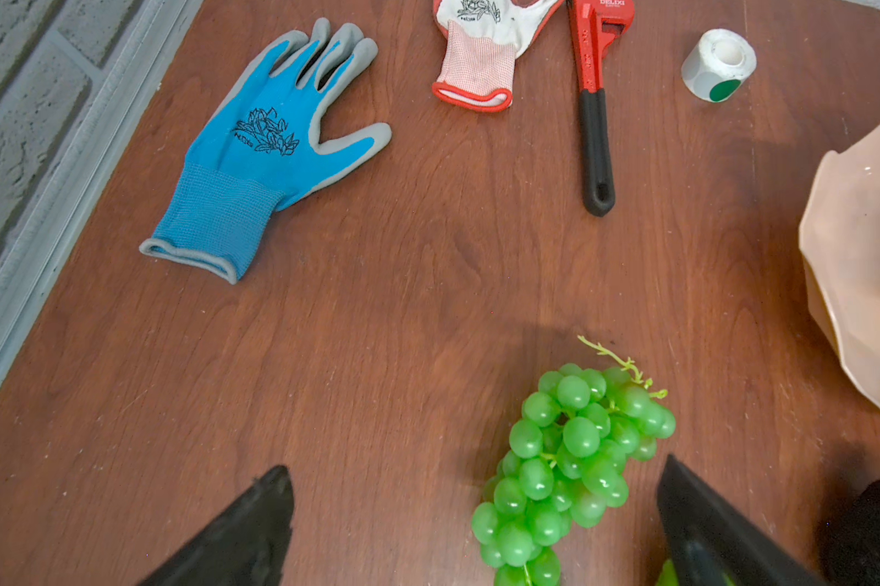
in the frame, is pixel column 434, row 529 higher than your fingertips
No.

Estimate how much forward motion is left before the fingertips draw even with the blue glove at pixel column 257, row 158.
Around 22.5 cm forward.

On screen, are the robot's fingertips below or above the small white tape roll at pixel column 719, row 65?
The robot's fingertips appear below the small white tape roll at pixel column 719, row 65 in the image.

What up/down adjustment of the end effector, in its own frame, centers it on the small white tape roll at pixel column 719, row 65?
The up/down offset of the small white tape roll at pixel column 719, row 65 from the tool axis, in the gripper's own frame, is 9.2 cm up.

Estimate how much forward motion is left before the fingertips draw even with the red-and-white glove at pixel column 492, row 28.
Around 33.3 cm forward.

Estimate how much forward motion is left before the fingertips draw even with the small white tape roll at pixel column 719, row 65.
Around 30.5 cm forward.

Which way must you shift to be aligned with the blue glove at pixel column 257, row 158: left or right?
That's left.

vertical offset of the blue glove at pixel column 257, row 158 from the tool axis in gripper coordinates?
In the gripper's frame, the vertical correction needed to align with the blue glove at pixel column 257, row 158 is 3.2 cm up.

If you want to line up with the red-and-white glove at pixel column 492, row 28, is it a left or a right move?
right

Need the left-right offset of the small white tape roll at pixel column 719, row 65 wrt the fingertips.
For the small white tape roll at pixel column 719, row 65: 21.9 cm to the right.

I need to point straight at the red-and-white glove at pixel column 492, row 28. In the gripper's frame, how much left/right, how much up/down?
To line the gripper up with the red-and-white glove at pixel column 492, row 28 in its own frame, it should move 1.8 cm to the right and 12.0 cm up.

